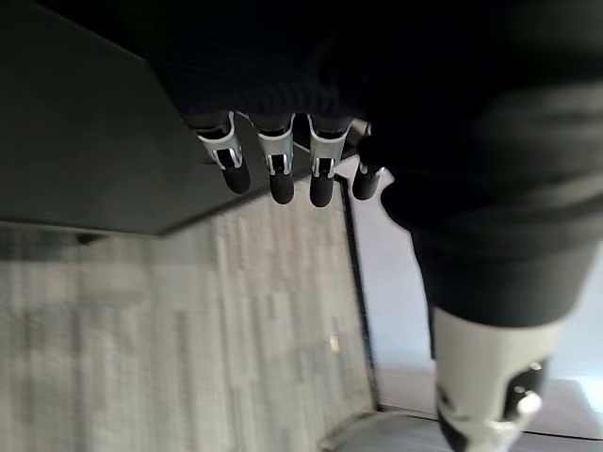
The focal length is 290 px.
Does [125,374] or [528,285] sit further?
[125,374]

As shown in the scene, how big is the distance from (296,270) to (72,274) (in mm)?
663

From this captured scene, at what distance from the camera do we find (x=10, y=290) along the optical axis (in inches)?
19.27

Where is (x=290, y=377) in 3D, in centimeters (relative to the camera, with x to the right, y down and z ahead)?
(-5.8, 44.7, 98.1)

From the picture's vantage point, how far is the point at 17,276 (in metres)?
0.499

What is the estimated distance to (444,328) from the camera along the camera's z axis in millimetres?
90

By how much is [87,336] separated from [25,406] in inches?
5.26

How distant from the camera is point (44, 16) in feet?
0.447

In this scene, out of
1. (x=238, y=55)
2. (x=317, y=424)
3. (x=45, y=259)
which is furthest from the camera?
(x=317, y=424)

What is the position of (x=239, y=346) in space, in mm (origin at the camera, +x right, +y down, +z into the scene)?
(-197, 296, 847)

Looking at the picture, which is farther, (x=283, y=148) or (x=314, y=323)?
(x=314, y=323)

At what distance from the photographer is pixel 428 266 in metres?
0.084

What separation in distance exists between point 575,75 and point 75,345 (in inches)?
28.57

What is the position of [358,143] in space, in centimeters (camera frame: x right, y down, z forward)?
(1.4, -2.8, 8.1)

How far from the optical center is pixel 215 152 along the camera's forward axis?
13.7 cm

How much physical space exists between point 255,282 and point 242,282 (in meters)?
0.051

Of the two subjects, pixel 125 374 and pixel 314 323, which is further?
pixel 314 323

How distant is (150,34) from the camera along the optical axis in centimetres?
6.3

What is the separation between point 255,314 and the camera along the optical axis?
0.909m

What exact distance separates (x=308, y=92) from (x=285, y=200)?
0.371 ft

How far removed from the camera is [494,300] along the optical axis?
7.3 centimetres

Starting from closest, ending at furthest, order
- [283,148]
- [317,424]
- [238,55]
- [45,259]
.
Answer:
[238,55]
[283,148]
[45,259]
[317,424]

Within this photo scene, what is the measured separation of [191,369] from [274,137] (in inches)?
29.19
